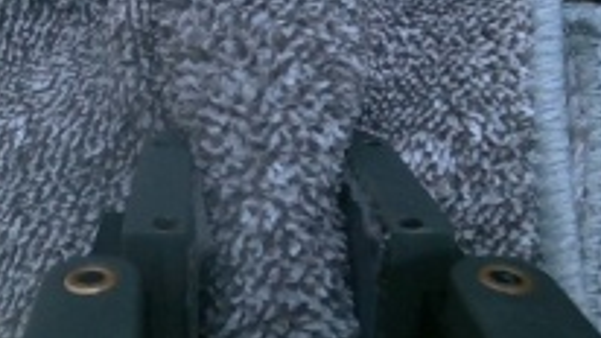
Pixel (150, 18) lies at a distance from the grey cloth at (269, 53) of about 2.2cm.
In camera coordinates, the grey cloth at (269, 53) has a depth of 8.4cm.
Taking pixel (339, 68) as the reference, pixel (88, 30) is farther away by 2.3cm.
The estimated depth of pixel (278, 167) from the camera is 7.9cm.
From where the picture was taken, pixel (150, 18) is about 9.3cm away.
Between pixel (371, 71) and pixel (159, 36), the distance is 3.2cm.
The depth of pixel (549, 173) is 9.6cm.
